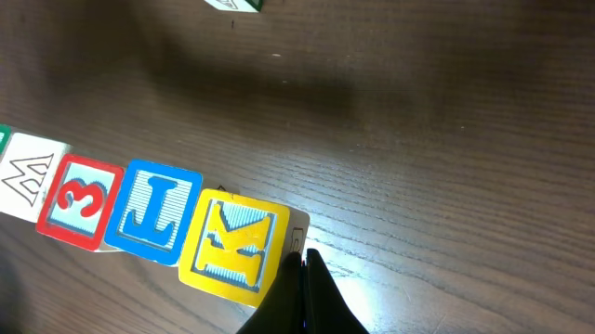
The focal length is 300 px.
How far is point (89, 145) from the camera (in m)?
0.239
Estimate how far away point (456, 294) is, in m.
0.171
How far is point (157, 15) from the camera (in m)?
0.210
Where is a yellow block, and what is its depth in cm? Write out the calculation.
Position in the image: (230, 258)
Edges: (219, 295), (247, 197)
Size in the image = √((247 − 219)² + (295 − 197)²) = 102 px
Real size ≈ 2.8 cm
Distance = focal length × real size / size in the image = 300 × 2.8 / 102 = 8.2 cm
